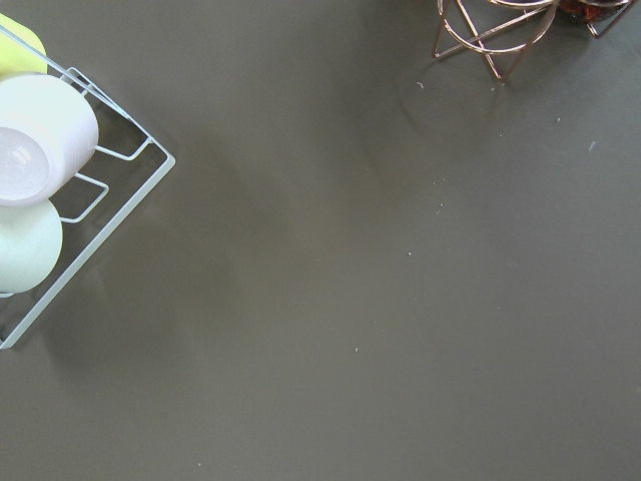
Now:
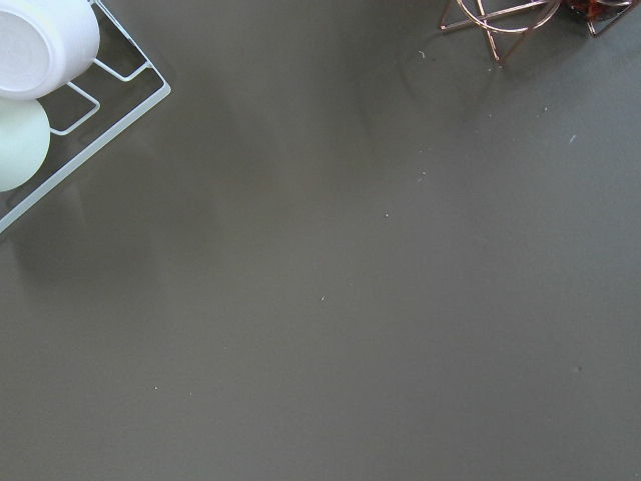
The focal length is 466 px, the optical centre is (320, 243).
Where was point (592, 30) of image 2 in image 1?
[593, 32]
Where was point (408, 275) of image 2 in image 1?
[441, 312]
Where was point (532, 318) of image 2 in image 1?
[581, 340]
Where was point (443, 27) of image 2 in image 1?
[437, 55]
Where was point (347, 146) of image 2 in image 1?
[357, 190]
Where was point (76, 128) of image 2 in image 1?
[89, 213]
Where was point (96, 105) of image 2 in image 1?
[105, 188]
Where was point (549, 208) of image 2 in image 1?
[580, 222]
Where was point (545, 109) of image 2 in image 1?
[558, 120]
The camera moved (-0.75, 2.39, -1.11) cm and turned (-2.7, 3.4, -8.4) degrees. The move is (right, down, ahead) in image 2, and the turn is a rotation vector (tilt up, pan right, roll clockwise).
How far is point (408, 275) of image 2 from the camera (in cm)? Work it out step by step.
Same point in image 1: (441, 312)
Lens distortion: small
With the camera's turn undone = (441, 312) rotated by (2.7, -3.4, 8.4) degrees = (402, 304)
Shift in y = 304 - 275 = 29 px
Pixels from centre = 304 - 243 = 61 px
Depth = (focal length × move down - pixels from centre × move ahead) / shift = (466 × 2.39 - 61 × (-1.11)) / 29 = (1113.74 - (-67.71)) / 29 = 1181.45 / 29 = 40.7 cm
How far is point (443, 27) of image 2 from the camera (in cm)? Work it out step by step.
Same point in image 1: (437, 55)
Lens distortion: small
With the camera's turn undone = (437, 55) rotated by (2.7, -3.4, 8.4) degrees = (438, 49)
Shift in y = 49 - 27 = 22 px
Pixels from centre = 49 - 243 = -194 px
Depth = (focal length × move down - pixels from centre × move ahead) / shift = (466 × 2.39 - (-194) × (-1.11)) / 22 = (1113.74 - 215.34) / 22 = 898.4 / 22 = 40.8 cm
